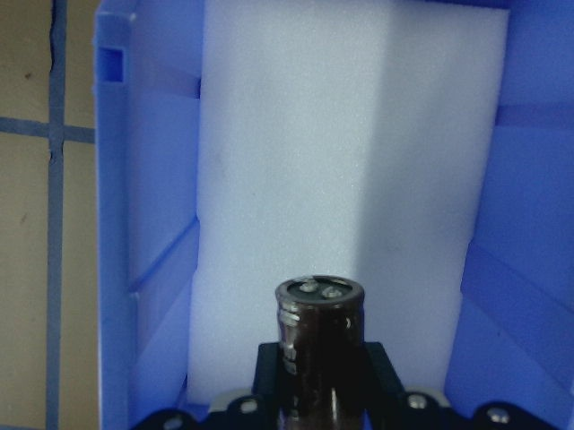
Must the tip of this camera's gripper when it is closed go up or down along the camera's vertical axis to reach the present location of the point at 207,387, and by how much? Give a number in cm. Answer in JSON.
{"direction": "down", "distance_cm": 6.0}

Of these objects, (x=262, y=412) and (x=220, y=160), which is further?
(x=220, y=160)

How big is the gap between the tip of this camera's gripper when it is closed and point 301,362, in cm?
3.2

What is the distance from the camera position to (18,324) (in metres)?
0.302

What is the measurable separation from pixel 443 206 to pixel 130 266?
0.188 m

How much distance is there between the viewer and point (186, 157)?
223 mm

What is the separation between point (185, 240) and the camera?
225 millimetres

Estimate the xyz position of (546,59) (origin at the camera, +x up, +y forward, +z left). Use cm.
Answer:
(7.6, 20.5, -12.6)

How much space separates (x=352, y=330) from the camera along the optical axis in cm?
13.3

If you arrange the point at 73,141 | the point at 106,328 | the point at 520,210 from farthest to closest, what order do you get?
the point at 73,141 > the point at 520,210 > the point at 106,328

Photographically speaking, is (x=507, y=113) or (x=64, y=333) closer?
(x=507, y=113)

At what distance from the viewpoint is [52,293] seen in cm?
29.7

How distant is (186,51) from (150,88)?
55 mm

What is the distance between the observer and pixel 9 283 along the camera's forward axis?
295 mm

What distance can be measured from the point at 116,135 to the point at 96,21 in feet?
0.119

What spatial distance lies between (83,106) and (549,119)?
0.270 meters

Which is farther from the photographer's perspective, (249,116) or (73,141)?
(73,141)

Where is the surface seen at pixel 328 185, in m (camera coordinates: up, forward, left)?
(0.016, 0.255, -0.022)

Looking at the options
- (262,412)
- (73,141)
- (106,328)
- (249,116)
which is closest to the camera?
(262,412)

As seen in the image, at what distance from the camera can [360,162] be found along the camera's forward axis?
252mm

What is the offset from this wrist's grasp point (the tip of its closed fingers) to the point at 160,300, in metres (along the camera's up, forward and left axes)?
(0.020, 0.027, 0.070)

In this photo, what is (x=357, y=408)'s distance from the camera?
130mm

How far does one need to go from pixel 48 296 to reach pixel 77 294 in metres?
0.021

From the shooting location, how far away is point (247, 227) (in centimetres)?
26.0

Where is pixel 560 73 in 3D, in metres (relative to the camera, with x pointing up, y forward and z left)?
(0.066, 0.195, -0.127)

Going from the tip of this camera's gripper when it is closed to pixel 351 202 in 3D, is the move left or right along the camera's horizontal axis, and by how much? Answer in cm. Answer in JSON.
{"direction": "right", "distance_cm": 2.6}

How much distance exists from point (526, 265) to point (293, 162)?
0.452ft
